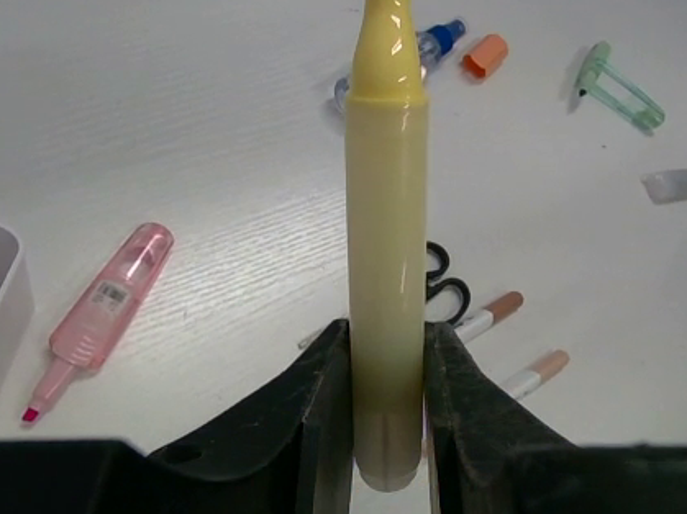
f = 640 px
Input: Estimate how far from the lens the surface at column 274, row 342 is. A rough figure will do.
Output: roughly 0.37 m
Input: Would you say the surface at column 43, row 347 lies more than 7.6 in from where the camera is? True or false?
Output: true
